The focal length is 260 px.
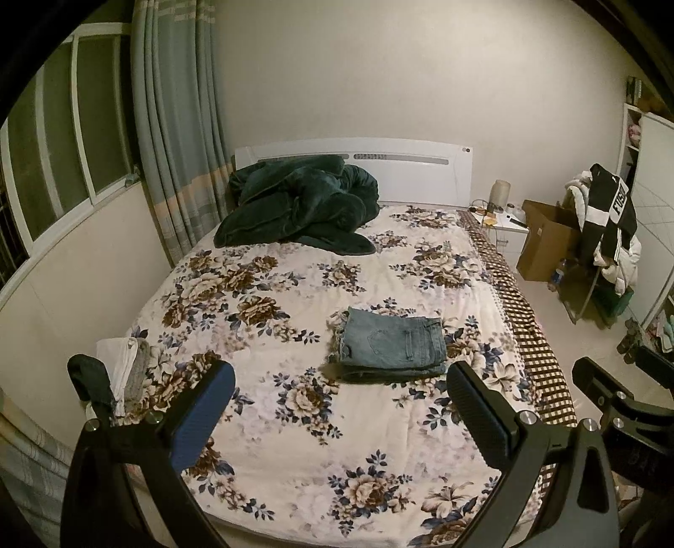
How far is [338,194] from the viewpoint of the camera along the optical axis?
1251mm

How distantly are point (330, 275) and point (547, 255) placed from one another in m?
1.818

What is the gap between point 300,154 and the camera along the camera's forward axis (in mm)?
1750

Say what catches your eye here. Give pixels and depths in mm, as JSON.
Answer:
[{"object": "floral bedspread", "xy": [274, 304], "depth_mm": 981}, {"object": "dark green blanket", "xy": [299, 207], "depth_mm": 1252}, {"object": "cardboard box", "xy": [544, 240], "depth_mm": 1485}]

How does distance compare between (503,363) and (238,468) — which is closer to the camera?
(238,468)

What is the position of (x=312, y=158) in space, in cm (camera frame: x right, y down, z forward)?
(-14.8, -83.1, 152.8)

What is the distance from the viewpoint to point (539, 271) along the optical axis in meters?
1.652

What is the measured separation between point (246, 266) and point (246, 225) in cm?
27.1

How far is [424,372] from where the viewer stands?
67.8 centimetres

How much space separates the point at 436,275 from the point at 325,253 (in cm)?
54.8

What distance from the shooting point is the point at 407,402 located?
66.0 cm

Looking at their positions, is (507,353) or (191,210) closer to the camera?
(507,353)

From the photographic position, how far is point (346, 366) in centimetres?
68.9

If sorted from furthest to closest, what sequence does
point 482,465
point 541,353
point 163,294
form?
point 163,294
point 541,353
point 482,465

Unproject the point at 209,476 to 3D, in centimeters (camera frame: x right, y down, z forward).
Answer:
(-35.3, 53.9, 49.8)

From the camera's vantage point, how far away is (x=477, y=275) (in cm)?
110.6

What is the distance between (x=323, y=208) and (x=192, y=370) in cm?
94.3

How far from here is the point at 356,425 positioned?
62.1 cm
